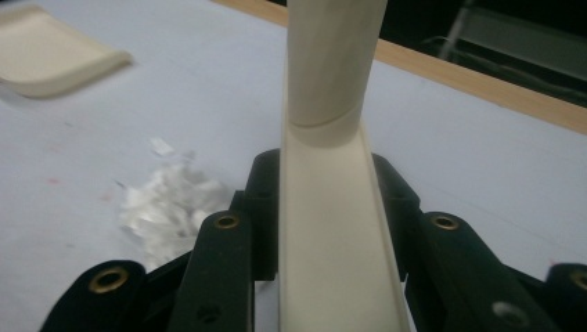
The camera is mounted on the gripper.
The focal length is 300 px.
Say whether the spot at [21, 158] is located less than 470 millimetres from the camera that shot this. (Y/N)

Y

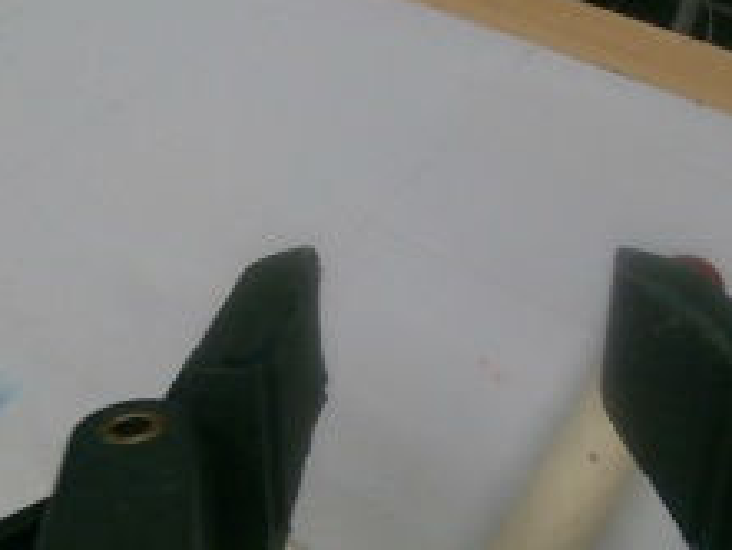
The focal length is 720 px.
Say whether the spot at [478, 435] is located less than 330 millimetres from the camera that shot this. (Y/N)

Y

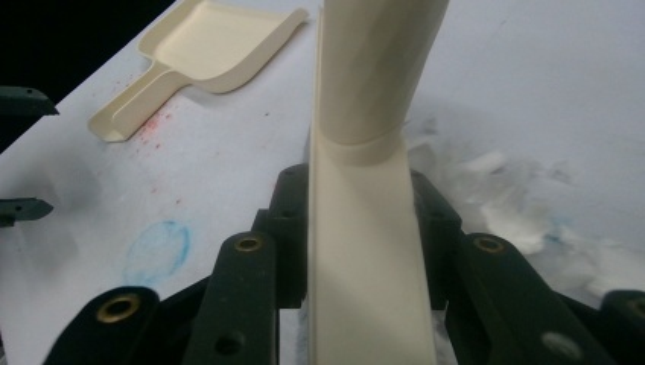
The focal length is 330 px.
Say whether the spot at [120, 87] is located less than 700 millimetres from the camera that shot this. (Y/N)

Y

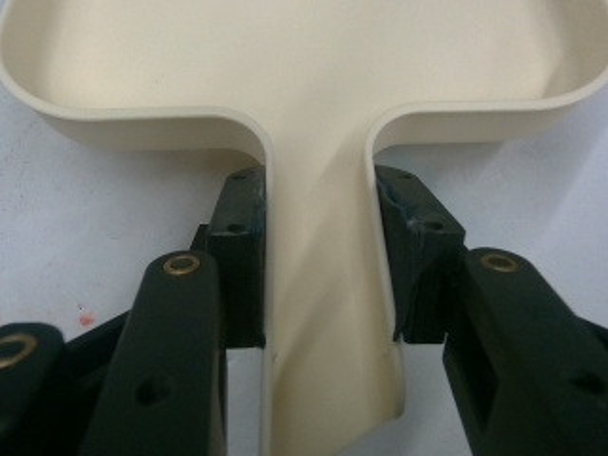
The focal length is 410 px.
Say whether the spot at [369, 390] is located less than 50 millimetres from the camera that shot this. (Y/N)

N

